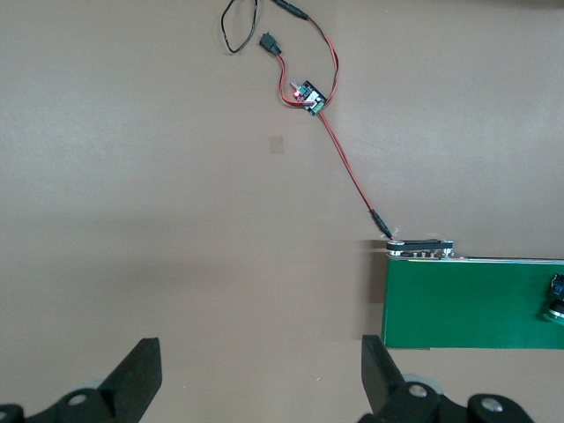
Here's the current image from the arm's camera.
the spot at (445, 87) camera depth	58 centimeters
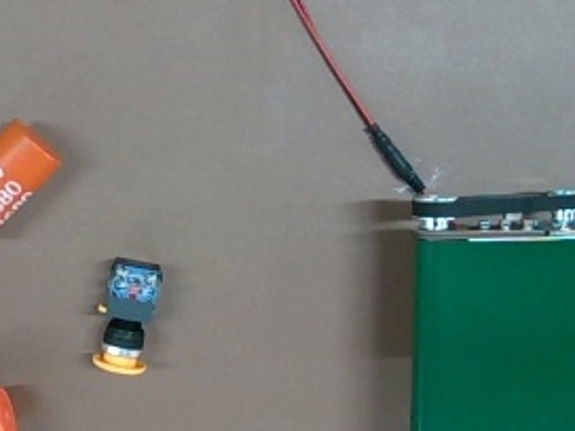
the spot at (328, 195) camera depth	61 centimeters
